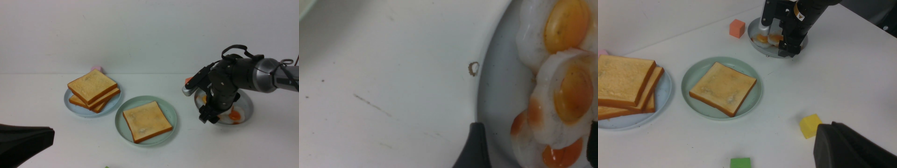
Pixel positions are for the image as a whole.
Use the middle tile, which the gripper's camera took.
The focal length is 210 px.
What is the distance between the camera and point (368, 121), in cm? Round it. 12
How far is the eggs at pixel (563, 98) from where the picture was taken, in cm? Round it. 13
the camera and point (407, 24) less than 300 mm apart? yes
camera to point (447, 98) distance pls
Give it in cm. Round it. 13
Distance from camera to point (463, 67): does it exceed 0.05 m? yes
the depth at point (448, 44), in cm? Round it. 13
